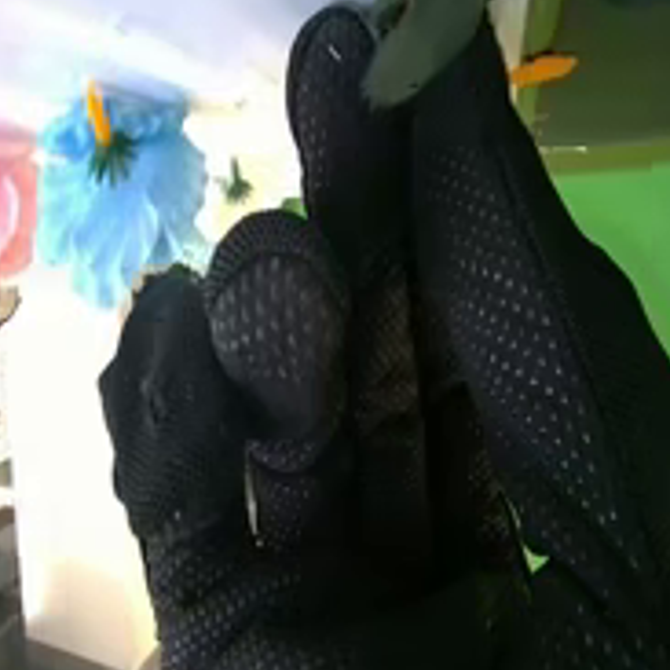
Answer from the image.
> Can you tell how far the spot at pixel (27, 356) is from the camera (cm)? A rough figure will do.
310
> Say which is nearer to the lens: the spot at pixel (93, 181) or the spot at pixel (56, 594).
spot at pixel (93, 181)
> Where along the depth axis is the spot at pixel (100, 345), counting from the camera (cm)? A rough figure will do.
294
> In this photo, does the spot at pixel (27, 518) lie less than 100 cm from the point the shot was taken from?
nope
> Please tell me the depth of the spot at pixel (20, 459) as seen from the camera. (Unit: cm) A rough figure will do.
314
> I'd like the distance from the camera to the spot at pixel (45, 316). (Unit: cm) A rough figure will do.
304
